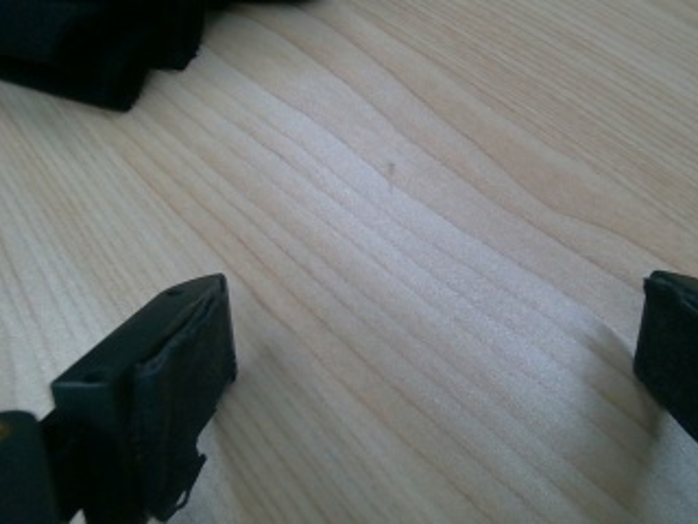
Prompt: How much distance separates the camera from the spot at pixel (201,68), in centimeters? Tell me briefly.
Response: Roughly 14.8 cm from the viewpoint.

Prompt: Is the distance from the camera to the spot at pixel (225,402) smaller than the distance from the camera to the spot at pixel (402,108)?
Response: yes

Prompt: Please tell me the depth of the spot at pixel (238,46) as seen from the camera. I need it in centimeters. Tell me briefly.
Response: It's 15.2 cm away.

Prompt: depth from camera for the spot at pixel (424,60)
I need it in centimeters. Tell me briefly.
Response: The camera is 14.5 cm from the spot at pixel (424,60).

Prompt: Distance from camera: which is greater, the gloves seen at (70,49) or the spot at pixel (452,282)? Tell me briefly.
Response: I think the gloves seen at (70,49).

